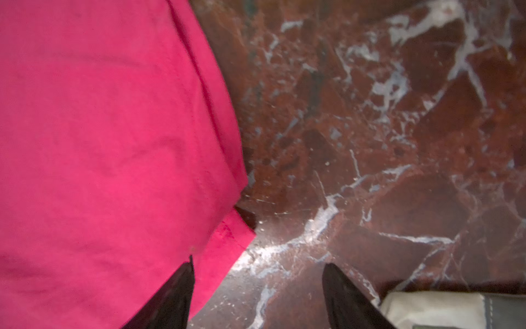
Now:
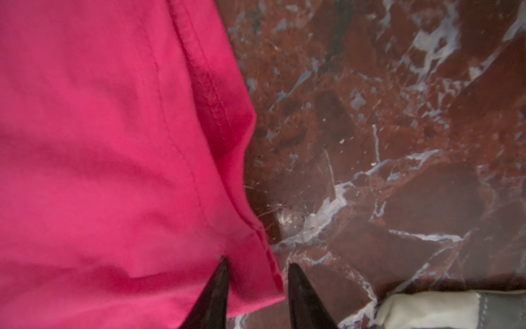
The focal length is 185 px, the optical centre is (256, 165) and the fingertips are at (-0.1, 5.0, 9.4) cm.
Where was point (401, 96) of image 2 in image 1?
[370, 128]
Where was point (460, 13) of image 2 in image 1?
[405, 66]
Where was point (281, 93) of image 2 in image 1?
[279, 134]
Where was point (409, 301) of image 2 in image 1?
[408, 297]
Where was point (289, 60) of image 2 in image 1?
[282, 113]
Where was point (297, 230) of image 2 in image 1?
[300, 233]
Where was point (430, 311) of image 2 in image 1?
[428, 307]
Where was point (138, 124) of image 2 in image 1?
[187, 162]
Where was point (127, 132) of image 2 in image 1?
[179, 169]
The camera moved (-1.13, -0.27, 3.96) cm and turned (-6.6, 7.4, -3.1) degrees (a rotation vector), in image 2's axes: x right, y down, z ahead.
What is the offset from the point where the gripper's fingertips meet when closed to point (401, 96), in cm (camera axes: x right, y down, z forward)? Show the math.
In image 1: (370, 128)
Lens distortion: small
Without the rotation = (370, 128) rotated by (6.6, -7.4, 3.1) degrees = (344, 114)
Parallax in x = 344 - 401 = -57 px
Pixels from centre = 344 - 256 = 88 px
Depth = (focal length * move right - pixels from centre * move ahead) / parallax = (185 * (-1.13) - 88 * 3.96) / (-57) = (-209.05 - 348.48) / (-57) = -557.53 / (-57) = 9.8 cm
Right of the camera: about 7.7 cm
Down from the camera: about -3.4 cm
From the fingertips = (right, down, depth) - fingertips = (7.7, -3.4, 9.8) - (-0.1, 5.0, 9.4) = (7.8, -8.4, 0.4) cm
Between the fingers? no
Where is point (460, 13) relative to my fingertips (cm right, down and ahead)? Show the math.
In image 1: (405, 66)
Lens distortion: small
Without the rotation = (405, 66) rotated by (6.6, -7.4, 3.1) degrees = (382, 55)
Parallax in x = 382 - 460 = -78 px
Pixels from centre = 382 - 256 = 126 px
Depth = (focal length * move right - pixels from centre * move ahead) / parallax = (185 * (-1.13) - 126 * 3.96) / (-78) = (-209.05 - 498.96) / (-78) = -708.01 / (-78) = 9.1 cm
Right of the camera: about 10.0 cm
Down from the camera: about -7.0 cm
From the fingertips = (right, down, depth) - fingertips = (10.0, -7.0, 9.1) - (-0.1, 5.0, 9.4) = (10.1, -12.0, -0.3) cm
Between the fingers? no
